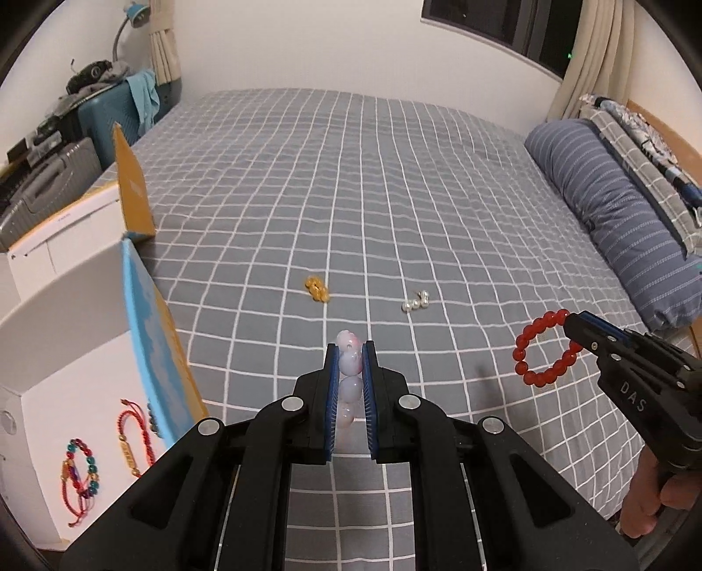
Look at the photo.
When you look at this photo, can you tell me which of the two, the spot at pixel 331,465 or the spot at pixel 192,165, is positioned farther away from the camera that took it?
It would be the spot at pixel 192,165.

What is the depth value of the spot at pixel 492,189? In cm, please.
Roughly 60.9 cm from the viewpoint.

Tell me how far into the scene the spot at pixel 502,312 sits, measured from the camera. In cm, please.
I'd estimate 33.8 cm.

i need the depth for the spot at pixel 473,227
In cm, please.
I'd say 47.8 cm.

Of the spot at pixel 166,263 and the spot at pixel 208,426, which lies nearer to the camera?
The spot at pixel 208,426 is nearer the lens.

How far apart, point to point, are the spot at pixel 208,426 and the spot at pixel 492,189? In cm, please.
75.1 cm or so.

